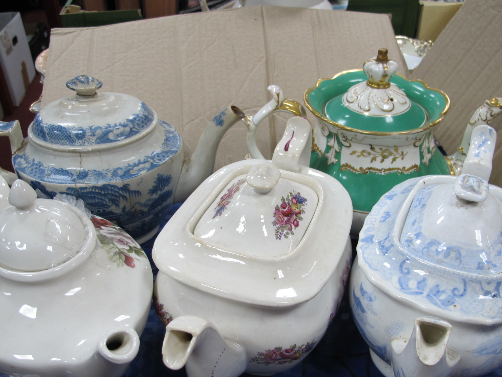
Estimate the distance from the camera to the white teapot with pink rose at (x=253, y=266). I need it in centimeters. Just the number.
44.0
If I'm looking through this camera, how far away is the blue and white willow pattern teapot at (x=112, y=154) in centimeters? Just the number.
55.4
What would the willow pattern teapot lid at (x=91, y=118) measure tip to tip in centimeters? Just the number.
11.5
